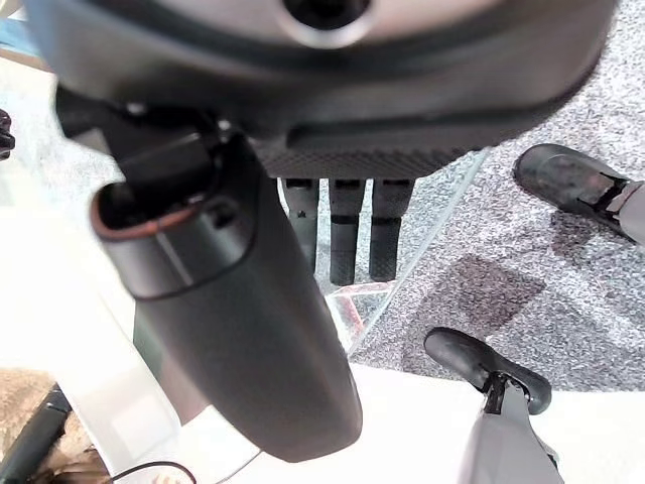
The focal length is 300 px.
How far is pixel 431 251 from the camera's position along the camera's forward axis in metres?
0.536

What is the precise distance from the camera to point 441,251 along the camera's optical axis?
0.529m

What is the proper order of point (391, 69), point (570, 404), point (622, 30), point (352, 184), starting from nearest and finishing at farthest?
1. point (391, 69)
2. point (352, 184)
3. point (622, 30)
4. point (570, 404)

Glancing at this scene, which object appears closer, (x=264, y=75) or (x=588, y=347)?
(x=264, y=75)

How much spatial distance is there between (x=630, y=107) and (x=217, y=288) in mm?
587

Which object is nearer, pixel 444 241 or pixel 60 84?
pixel 60 84

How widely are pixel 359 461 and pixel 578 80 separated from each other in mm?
804

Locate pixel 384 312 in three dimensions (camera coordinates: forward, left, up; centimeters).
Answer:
(59.3, -12.3, -12.0)

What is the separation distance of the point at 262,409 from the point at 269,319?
0.096 feet

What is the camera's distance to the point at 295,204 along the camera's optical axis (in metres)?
0.131

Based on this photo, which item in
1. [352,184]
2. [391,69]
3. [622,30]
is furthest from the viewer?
[622,30]

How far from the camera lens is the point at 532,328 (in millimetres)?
489

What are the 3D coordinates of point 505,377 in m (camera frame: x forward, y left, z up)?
(0.471, -0.286, -0.198)

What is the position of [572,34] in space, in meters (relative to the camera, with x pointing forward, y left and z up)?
(0.041, -0.034, 0.029)

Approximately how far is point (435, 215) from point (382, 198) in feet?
1.418

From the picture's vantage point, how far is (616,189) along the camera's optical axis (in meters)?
0.386

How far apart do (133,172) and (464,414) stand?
0.663 metres

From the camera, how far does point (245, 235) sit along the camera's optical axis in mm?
60

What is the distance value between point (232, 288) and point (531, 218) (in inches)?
21.05

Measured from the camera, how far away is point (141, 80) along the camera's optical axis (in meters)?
0.045

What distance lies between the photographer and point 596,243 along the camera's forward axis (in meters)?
0.439

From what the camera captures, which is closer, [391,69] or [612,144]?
[391,69]

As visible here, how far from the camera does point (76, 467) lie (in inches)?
13.14
